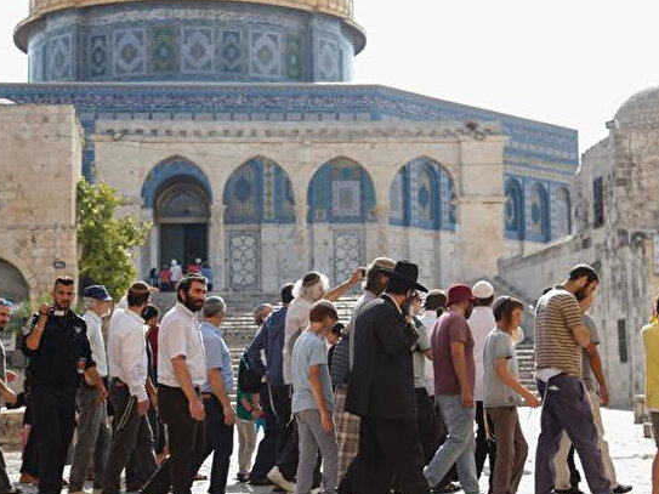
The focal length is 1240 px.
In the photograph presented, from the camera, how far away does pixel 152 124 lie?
29418 millimetres

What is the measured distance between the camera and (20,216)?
73.3 feet

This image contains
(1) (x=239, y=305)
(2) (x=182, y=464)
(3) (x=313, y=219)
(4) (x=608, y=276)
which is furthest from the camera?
(3) (x=313, y=219)

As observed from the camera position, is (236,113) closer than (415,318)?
No

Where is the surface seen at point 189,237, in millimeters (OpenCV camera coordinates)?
(-3708, -258, 32786)

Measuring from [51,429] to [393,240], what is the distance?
26.0 m

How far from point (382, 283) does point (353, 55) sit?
3456 cm

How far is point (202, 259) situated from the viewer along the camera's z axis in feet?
107

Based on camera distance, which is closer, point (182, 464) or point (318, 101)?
point (182, 464)

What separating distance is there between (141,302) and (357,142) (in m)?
21.9

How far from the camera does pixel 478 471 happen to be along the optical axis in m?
8.57

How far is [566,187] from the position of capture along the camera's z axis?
137 ft

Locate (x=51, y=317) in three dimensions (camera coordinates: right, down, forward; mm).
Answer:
(-1773, 449, 7867)

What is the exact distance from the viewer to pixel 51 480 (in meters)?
7.53

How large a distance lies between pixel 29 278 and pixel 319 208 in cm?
1147

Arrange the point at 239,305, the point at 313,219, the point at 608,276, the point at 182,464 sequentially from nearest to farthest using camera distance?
the point at 182,464 < the point at 608,276 < the point at 239,305 < the point at 313,219

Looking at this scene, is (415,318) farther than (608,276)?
No

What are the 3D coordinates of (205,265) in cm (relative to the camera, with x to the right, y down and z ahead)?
(-321, 47, 3198)

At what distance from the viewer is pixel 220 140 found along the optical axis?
1167 inches

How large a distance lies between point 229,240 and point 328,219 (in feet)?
8.69

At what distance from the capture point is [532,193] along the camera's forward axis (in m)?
40.5

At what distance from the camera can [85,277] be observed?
23.9m

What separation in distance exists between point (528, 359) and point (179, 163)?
41.0 feet
